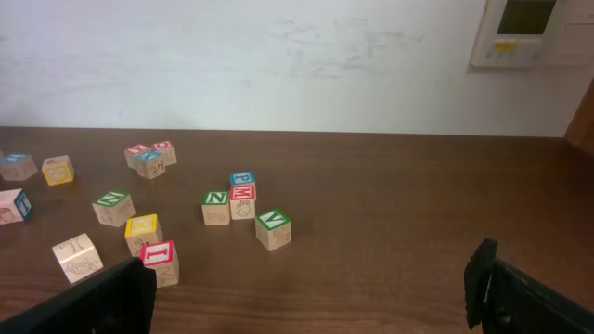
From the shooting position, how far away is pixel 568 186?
46.8cm

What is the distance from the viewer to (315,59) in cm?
56.3

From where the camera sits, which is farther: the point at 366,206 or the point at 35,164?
the point at 35,164

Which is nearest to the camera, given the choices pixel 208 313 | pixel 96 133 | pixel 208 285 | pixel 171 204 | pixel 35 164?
pixel 208 313

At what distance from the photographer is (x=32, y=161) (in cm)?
46.4

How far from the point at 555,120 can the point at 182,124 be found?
785 millimetres

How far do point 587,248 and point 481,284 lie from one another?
39.8 cm

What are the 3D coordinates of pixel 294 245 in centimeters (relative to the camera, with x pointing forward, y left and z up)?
(34.4, 0.0, -9.0)

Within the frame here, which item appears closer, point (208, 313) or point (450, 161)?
point (208, 313)

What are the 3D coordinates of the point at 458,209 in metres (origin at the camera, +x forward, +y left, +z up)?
(0.411, -0.226, -0.059)

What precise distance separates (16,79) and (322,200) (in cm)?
63.2

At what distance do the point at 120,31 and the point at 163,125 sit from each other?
0.186 m

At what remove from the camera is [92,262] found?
0.296 m

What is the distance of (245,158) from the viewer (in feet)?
1.731

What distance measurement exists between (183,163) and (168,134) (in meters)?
0.133

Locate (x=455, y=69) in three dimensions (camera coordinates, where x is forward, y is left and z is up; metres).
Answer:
(0.576, -0.310, 0.187)

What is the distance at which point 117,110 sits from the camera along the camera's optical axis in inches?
23.92

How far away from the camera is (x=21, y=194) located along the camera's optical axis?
371 millimetres

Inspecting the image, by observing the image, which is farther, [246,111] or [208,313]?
[246,111]

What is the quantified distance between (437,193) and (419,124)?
233mm

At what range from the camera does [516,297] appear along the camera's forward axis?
0.073 m

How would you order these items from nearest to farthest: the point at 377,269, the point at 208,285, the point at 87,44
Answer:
1. the point at 208,285
2. the point at 377,269
3. the point at 87,44

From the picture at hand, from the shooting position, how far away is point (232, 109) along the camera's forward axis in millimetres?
609
